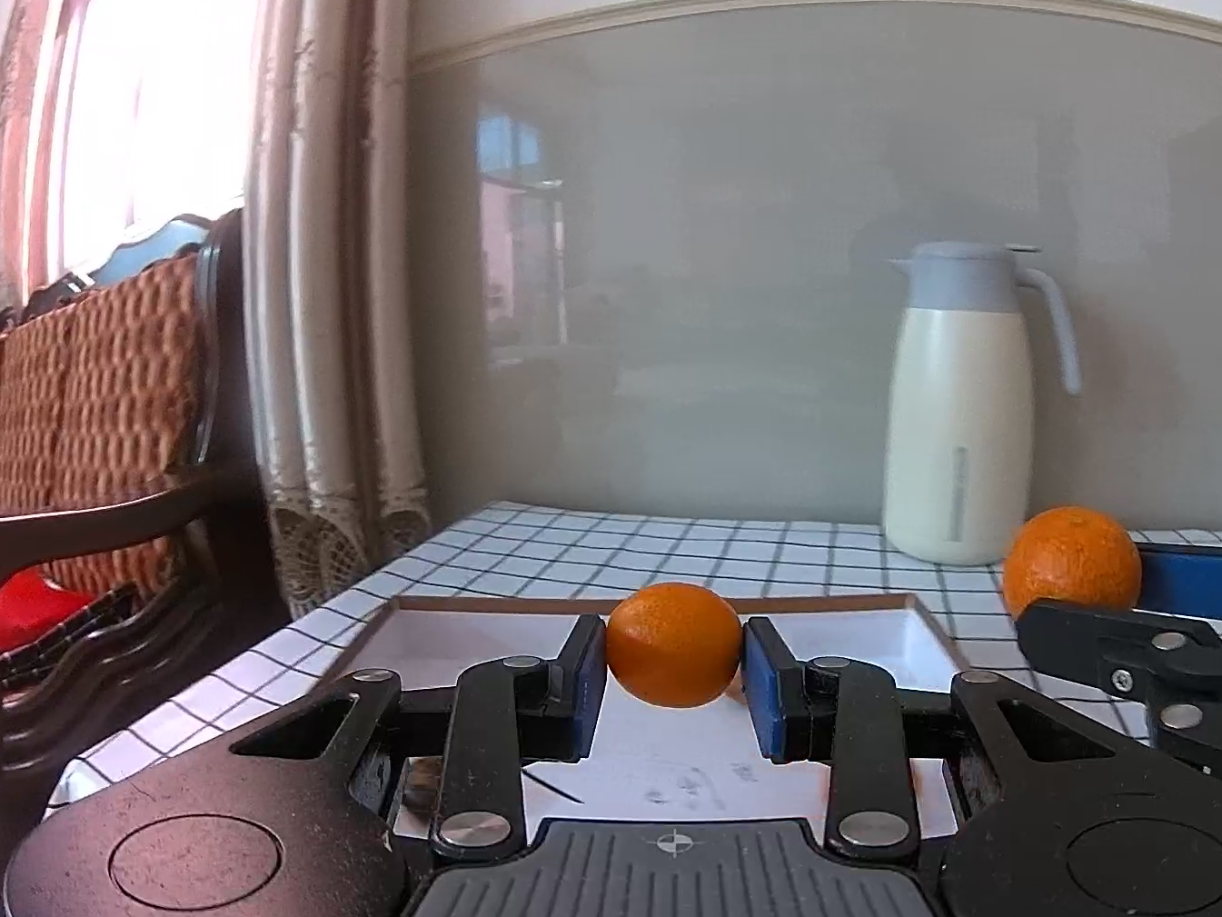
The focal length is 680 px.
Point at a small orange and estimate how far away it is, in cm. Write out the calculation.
Pixel: (673, 639)
Edges: (674, 583), (674, 706)
Size in the image = 706 − 583 = 123 px
Physical size ≈ 2.7 cm
Depth = focal length × physical size ÷ size in the image = 680 × 2.7 ÷ 123 = 14.9 cm
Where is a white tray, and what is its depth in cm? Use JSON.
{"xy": [658, 762], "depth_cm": 32.0}
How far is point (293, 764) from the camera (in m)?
0.066
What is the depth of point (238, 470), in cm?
70.4
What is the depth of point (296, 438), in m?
0.678
